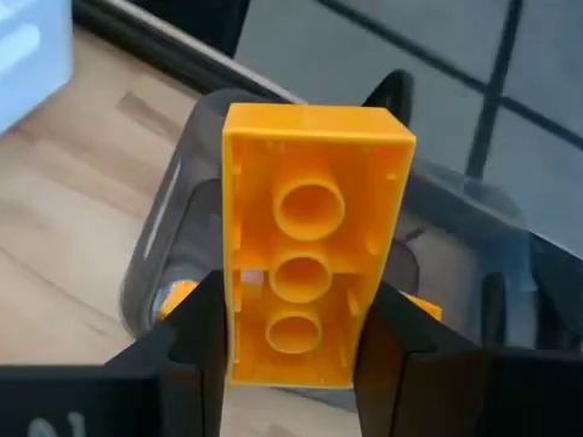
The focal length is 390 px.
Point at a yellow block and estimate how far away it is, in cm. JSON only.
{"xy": [316, 158], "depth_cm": 7.3}
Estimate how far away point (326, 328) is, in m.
0.091
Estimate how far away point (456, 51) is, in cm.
176.4
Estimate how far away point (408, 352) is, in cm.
6.2
